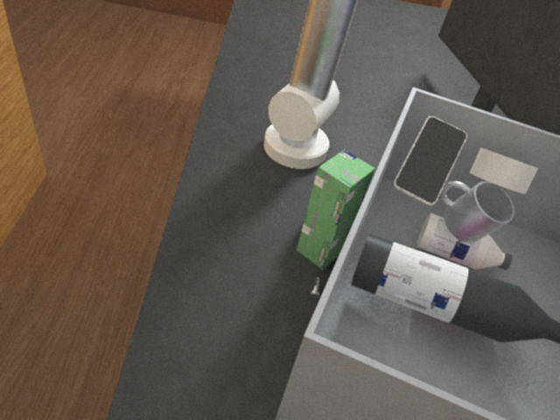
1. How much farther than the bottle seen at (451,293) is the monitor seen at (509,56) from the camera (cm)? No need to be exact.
Approximately 42 centimeters.
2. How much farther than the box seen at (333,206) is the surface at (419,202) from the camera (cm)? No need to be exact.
Approximately 26 centimeters.
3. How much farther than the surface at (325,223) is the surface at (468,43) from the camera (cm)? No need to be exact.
Approximately 48 centimeters.
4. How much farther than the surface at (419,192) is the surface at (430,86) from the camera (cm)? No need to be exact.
Approximately 59 centimeters.
